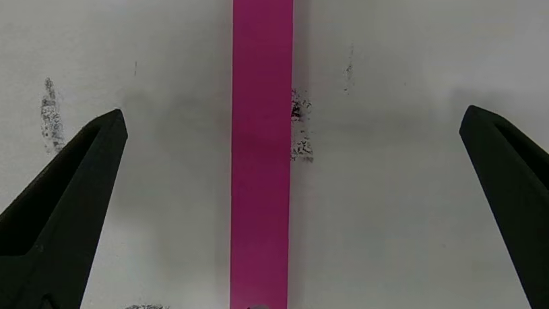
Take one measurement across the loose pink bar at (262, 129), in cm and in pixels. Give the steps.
Physical span ≈ 1.8 cm
Opposite edges: (231, 129), (290, 129)
Apparent span = 290 - 231 = 59 px
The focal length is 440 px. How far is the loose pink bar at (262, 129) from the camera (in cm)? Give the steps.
Distance from the camera = focal length · physical span / apparent span = 440 · 1.8 / 59 = 13.4 cm
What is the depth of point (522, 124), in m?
0.137
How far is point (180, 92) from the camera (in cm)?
13.8
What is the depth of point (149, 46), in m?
0.138
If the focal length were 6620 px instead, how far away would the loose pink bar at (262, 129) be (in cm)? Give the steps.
Distance from the camera = focal length · physical span / apparent span = 6620 · 1.8 / 59 = 202.0 cm
